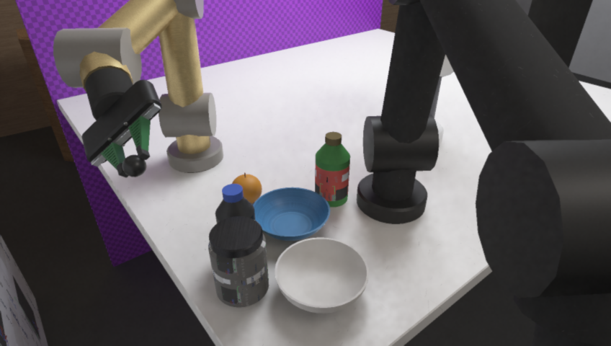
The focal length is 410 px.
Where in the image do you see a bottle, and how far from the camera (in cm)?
(332, 170), 72.8 cm

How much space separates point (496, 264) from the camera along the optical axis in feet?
0.92

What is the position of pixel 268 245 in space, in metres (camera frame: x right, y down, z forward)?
(-0.063, 0.123, 0.686)

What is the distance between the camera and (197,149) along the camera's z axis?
874 mm

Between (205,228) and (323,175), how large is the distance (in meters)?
0.23

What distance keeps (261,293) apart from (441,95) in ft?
2.99

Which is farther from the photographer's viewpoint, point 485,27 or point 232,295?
point 232,295

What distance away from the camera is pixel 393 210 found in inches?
28.02

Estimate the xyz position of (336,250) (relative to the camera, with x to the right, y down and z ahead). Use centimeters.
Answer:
(4.8, 12.2, 63.8)

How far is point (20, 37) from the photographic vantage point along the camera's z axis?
6.328 feet

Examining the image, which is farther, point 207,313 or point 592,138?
point 207,313

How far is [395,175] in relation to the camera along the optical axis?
0.70 m

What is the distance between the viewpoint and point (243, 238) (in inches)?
21.11

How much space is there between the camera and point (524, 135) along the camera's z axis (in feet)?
0.92

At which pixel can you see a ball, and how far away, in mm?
(134, 166), 528 mm

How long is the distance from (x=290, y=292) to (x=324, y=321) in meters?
0.06

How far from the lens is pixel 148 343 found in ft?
4.30

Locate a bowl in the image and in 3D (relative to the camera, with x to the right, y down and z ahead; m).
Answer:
(291, 213), at (-0.026, 0.074, 0.753)

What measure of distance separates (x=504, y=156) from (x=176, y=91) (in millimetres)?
685
